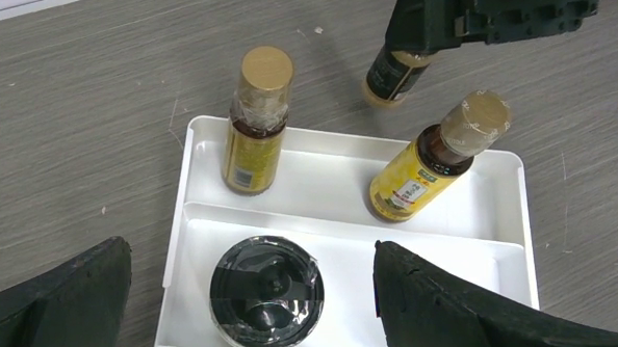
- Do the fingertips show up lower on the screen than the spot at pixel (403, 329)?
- No.
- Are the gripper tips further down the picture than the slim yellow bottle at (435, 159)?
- Yes.
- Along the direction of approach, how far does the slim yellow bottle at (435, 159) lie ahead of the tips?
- Close to 11.2 centimetres.
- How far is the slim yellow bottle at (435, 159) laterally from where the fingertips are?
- My estimate is 11.1 centimetres right.
